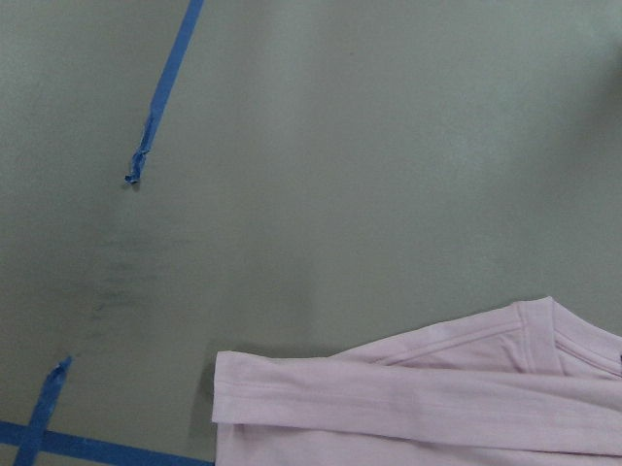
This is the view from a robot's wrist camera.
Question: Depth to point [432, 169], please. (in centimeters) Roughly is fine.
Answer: 31 centimeters

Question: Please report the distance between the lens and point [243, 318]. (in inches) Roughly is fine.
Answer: 10 inches

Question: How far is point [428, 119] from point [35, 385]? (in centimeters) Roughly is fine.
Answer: 29 centimeters

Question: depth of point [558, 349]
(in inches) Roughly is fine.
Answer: 11 inches

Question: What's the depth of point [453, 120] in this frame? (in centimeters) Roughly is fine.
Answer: 32 centimeters

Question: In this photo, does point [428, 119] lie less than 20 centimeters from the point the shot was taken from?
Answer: nope

